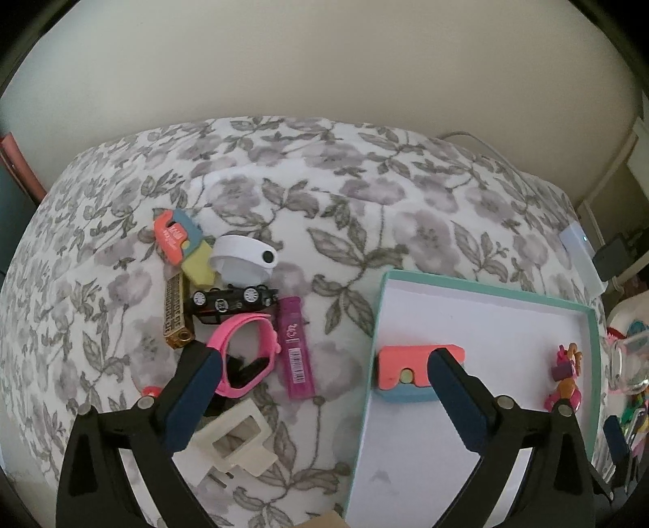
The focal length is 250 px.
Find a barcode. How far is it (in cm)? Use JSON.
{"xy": [296, 345], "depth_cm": 18.0}
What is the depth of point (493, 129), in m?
0.287
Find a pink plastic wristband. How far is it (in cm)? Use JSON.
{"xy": [243, 353], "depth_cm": 18.6}
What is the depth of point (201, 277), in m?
0.204
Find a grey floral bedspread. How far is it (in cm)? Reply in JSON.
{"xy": [325, 195], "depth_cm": 24.8}
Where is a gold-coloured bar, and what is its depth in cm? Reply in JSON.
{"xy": [175, 313], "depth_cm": 16.2}
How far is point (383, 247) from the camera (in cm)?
22.7
